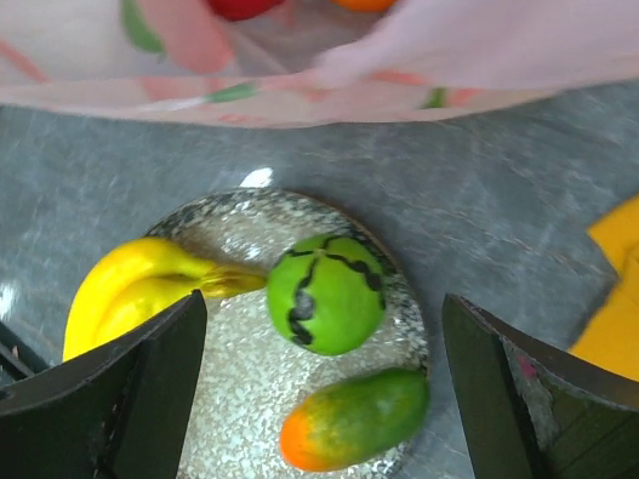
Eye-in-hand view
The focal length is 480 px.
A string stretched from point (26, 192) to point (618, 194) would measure 492 millimeters.
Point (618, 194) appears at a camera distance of 332 millimeters.
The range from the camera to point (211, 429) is 401 millimeters.
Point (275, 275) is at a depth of 314 millimeters.
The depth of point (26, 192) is 434 millimeters.
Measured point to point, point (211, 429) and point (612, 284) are 336 millimeters apart.
